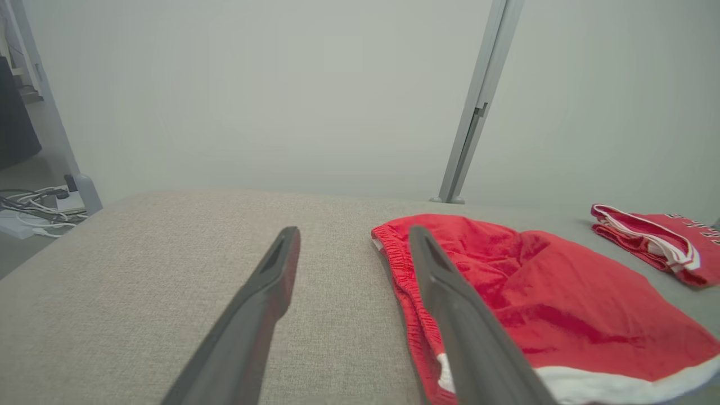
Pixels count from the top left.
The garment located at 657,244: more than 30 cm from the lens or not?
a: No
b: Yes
b: Yes

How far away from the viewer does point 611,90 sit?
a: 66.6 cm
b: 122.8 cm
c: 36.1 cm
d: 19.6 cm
a: 66.6 cm

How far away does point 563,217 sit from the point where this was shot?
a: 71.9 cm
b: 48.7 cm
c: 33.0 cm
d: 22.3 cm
b: 48.7 cm

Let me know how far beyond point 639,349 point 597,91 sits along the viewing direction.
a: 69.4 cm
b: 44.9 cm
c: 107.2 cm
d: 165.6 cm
b: 44.9 cm

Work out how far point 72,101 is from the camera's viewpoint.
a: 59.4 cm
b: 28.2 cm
a: 59.4 cm

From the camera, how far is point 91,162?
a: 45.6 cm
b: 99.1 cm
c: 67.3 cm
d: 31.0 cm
c: 67.3 cm

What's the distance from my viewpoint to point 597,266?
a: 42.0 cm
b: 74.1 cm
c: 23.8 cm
c: 23.8 cm

